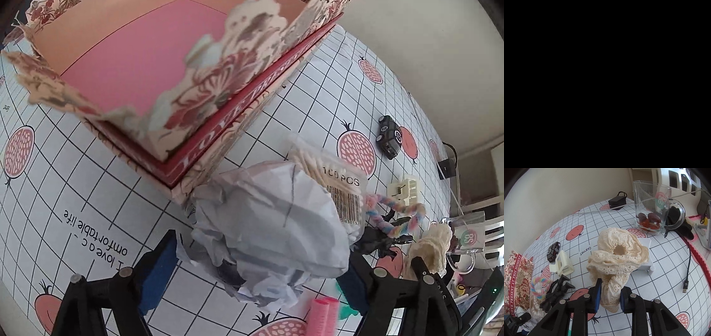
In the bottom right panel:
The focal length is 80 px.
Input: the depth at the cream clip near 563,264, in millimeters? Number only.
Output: 140
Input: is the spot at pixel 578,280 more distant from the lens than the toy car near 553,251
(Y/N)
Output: N
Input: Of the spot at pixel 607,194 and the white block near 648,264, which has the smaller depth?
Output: white block near 648,264
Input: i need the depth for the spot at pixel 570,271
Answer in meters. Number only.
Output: 0.155
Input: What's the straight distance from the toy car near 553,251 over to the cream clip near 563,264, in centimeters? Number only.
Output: 8.6
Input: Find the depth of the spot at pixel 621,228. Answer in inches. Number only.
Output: 7.9
